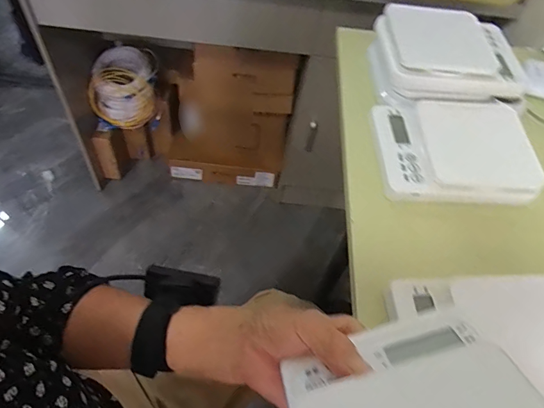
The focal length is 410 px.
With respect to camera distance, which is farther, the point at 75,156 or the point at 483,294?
the point at 75,156

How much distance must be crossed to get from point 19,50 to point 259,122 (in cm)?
123.7

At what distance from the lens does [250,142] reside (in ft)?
4.133

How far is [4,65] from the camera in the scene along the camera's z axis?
168.9 centimetres

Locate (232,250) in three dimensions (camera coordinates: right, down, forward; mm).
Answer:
(-122, 141, 1215)

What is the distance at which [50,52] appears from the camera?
0.997 m

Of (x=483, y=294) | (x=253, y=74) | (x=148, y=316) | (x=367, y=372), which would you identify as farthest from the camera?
(x=253, y=74)

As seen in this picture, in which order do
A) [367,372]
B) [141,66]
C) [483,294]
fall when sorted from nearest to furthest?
[367,372], [483,294], [141,66]

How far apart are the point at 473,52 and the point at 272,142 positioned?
74.2 centimetres

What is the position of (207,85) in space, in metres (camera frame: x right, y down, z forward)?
(-0.173, -0.315, 1.083)

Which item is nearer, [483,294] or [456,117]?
[483,294]

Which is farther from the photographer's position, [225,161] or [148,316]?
[225,161]

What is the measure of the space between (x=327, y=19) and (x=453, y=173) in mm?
508

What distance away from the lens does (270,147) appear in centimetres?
125.8

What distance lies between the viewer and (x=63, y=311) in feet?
1.116

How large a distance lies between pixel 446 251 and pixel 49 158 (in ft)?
4.580

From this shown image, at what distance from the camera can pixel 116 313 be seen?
0.338m

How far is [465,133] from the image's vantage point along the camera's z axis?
490 millimetres

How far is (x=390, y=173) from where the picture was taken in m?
0.462

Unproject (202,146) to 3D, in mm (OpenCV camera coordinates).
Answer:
(-222, -180, 1284)

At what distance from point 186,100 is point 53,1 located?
42.1 centimetres

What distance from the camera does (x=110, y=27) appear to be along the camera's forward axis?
2.780 feet

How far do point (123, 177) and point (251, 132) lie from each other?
46.2 centimetres
